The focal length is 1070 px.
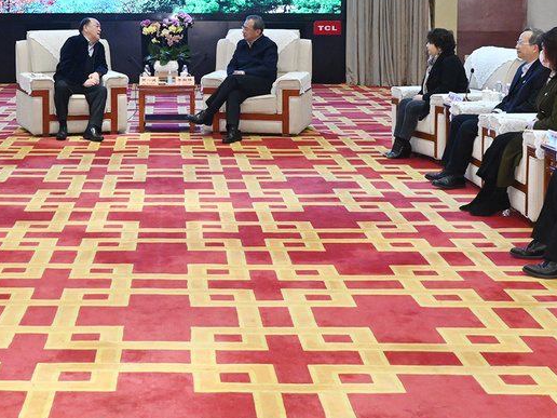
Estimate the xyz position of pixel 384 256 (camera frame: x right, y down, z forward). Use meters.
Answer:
(0.58, 0.26, 6.08)

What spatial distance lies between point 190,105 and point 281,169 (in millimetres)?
2407

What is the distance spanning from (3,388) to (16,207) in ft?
10.7

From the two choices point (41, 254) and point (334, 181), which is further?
point (334, 181)

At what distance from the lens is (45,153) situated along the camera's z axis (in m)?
9.29

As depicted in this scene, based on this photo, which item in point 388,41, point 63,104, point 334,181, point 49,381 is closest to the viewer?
point 49,381

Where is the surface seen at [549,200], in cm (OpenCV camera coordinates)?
(145, -5, 599)

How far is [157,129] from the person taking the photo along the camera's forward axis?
10.8m

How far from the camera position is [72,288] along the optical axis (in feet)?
17.3

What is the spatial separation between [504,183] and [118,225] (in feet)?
8.09

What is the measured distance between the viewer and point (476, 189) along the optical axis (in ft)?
26.6

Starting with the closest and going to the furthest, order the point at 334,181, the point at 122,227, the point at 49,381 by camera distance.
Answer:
the point at 49,381 < the point at 122,227 < the point at 334,181

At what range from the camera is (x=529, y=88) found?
758cm

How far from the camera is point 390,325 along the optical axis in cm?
485

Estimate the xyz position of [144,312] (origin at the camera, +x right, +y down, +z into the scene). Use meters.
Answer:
(-0.62, 0.47, 4.92)

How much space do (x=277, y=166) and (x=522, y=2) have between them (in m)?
6.75

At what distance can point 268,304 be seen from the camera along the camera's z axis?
16.8ft

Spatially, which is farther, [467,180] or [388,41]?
[388,41]

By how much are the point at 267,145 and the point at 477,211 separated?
3210 mm

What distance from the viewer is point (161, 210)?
713 cm

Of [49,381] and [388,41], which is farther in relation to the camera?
[388,41]

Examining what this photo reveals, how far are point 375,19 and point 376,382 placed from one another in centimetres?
1096

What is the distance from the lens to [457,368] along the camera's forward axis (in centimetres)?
435
